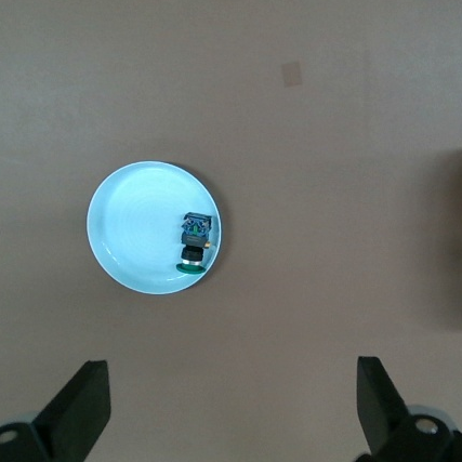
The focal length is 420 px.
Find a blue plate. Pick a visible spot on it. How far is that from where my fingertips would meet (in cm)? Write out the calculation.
Where the fingertips would meet: pixel (235, 365), depth ≈ 16.4 cm
Blue plate: pixel (142, 202), depth ≈ 57.5 cm
Forward = object depth - fingertip depth = 57.5 - 16.4 = 41.1 cm
Right of the fingertips ≈ -15.4 cm
Down from the fingertips ≈ -6.8 cm
Straight-line distance = √(forward² + right² + down²) = √(41.1² + (-15.4)² + (-6.8)²) = 44.4 cm
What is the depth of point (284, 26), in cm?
53.0
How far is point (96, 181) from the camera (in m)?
0.578
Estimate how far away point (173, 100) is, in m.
0.552
